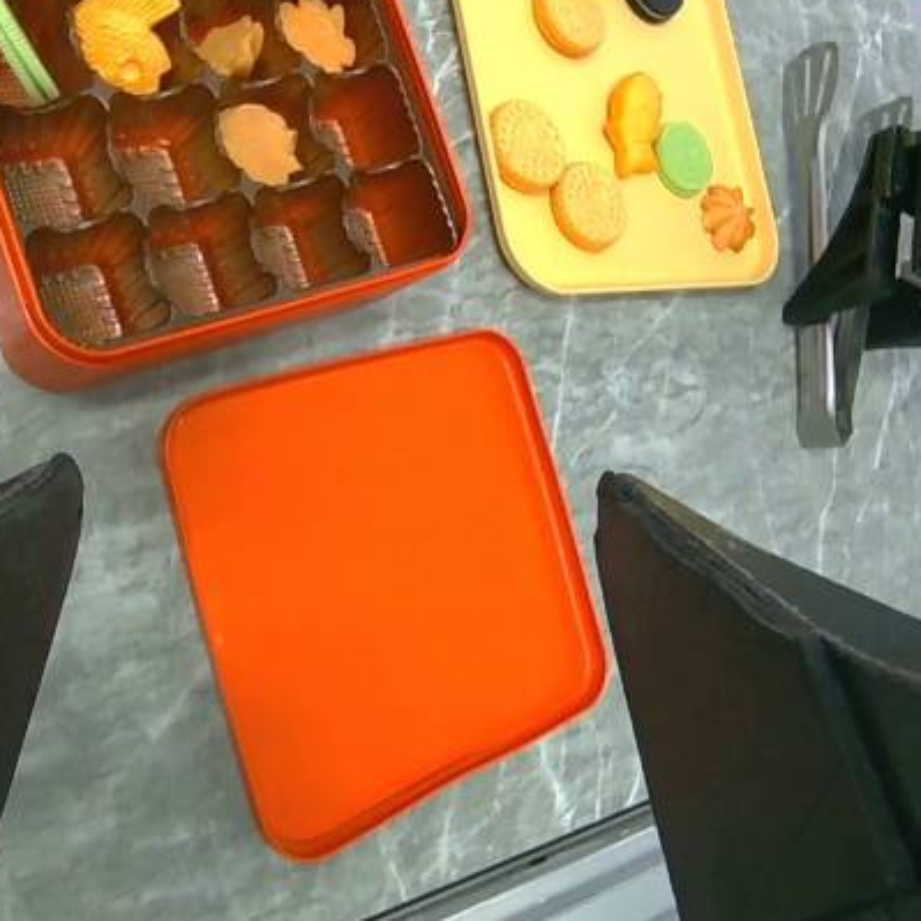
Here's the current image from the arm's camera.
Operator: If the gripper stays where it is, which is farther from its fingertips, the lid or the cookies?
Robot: The cookies.
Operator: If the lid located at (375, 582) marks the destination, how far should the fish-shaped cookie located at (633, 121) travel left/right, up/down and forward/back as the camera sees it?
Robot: 14.5 centimeters left; 23.1 centimeters down; 11.8 centimeters back.
